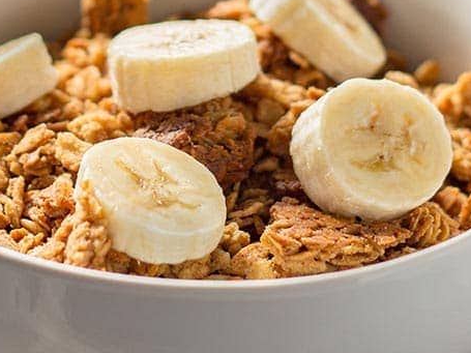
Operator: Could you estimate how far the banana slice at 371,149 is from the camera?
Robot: about 0.426 meters
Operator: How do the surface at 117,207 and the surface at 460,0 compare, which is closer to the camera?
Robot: the surface at 117,207
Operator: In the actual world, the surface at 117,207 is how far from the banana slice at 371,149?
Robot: about 0.051 meters
